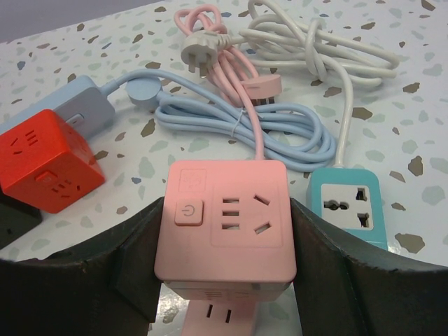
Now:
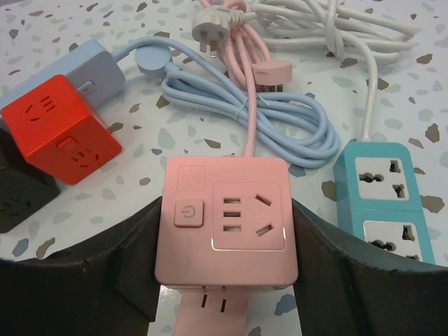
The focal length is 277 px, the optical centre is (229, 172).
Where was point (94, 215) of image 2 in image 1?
[72, 244]
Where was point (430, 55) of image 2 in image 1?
[418, 84]
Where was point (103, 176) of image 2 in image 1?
[85, 204]
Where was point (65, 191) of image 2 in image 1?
[47, 219]
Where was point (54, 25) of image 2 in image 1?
[57, 57]
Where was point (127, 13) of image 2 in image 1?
[124, 45]
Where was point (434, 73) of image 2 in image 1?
[420, 102]
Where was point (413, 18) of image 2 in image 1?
[401, 46]
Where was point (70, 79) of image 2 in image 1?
[58, 113]
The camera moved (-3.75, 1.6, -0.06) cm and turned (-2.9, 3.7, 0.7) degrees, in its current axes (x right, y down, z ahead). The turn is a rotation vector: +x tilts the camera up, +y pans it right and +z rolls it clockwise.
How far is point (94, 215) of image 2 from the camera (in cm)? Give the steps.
Same point in image 1: (72, 244)
Lens distortion: small
Without the rotation = (72, 244) rotated by (2.9, -3.7, -0.7) degrees = (50, 234)
Parallax in x = 50 - 94 = -44 px
Pixels from centre = 50 - 229 = -179 px
Depth = (focal length × move right - pixels from centre × move ahead) / parallax = (277 × (-3.75) - (-179) × (-0.06)) / (-44) = (-1038.75 - 10.74) / (-44) = -1049.49 / (-44) = 23.9 cm
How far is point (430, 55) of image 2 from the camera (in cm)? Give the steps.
Same point in image 1: (418, 84)
Lens distortion: small
Without the rotation = (418, 84) rotated by (2.9, -3.7, -0.7) degrees = (395, 70)
Parallax in x = 395 - 430 = -35 px
Pixels from centre = 395 - 229 = 166 px
Depth = (focal length × move right - pixels from centre × move ahead) / parallax = (277 × (-3.75) - 166 × (-0.06)) / (-35) = (-1038.75 - (-9.96)) / (-35) = -1028.79 / (-35) = 29.4 cm
